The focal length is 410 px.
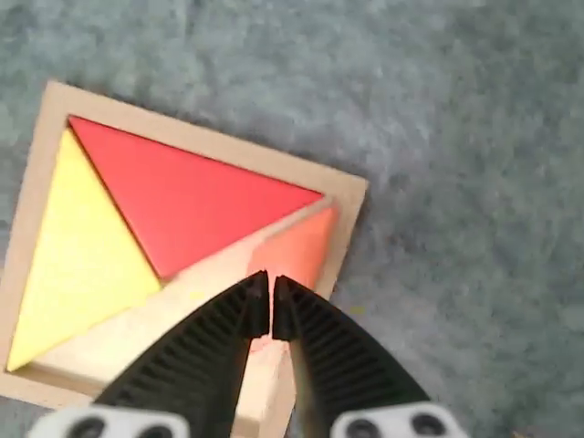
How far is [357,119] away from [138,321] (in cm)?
11.9

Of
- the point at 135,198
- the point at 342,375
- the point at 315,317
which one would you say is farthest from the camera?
the point at 135,198

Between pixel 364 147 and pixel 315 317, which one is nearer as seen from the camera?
pixel 315 317

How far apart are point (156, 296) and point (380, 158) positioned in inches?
4.12

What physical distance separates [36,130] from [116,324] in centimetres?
8.0

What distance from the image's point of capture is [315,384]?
87mm

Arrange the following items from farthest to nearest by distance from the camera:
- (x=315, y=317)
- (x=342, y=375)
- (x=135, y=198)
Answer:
(x=135, y=198)
(x=315, y=317)
(x=342, y=375)

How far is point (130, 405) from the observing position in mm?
77

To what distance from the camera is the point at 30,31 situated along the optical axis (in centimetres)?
15.7

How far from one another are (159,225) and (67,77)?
67 millimetres

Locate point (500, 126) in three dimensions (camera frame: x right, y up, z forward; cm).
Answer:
(8.2, 3.4, 16.1)

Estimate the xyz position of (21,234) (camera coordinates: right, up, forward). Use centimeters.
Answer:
(-9.9, -0.8, 15.5)

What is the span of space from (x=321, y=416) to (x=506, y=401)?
13.4cm

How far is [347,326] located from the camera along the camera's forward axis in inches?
4.12

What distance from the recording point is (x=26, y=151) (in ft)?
0.529

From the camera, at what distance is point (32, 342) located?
0.160m

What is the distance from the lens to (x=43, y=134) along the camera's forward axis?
152 mm

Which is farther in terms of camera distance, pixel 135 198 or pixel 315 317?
pixel 135 198

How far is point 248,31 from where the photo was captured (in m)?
0.157

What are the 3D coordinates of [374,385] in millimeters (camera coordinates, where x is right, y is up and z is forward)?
(18, -35, 85)

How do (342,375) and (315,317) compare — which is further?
(315,317)

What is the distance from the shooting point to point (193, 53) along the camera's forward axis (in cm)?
15.8

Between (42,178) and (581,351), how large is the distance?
0.224 m
